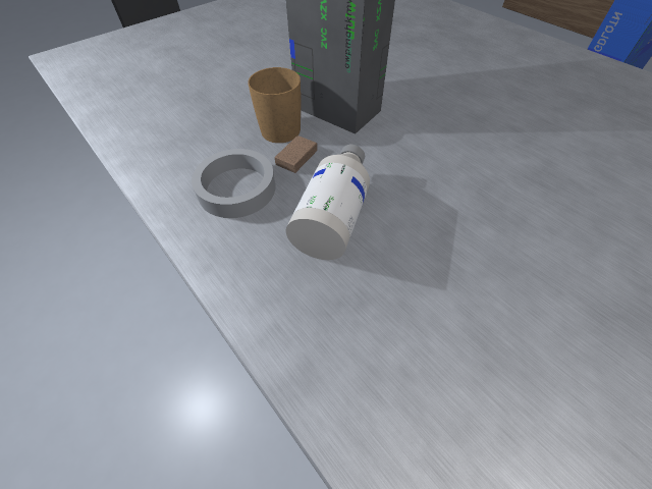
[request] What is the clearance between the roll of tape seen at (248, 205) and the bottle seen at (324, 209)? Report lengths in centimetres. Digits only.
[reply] 5.0
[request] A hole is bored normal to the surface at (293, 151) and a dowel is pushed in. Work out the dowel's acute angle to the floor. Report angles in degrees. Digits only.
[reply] 90
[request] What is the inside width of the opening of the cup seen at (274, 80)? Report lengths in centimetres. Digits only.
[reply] 6.4
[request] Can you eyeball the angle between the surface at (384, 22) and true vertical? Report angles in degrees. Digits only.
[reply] 0
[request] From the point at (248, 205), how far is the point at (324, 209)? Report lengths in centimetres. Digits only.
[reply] 11.2
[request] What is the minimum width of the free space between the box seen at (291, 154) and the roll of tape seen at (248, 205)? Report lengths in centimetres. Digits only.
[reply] 1.4
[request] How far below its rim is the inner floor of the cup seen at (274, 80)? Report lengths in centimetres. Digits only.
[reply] 7.2
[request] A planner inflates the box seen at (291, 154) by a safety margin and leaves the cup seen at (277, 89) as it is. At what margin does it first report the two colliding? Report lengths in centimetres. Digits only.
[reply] 1.0
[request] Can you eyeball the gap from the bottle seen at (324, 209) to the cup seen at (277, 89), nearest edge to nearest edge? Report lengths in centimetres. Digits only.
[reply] 9.1
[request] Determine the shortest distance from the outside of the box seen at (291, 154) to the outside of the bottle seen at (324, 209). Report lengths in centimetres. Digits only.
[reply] 4.5
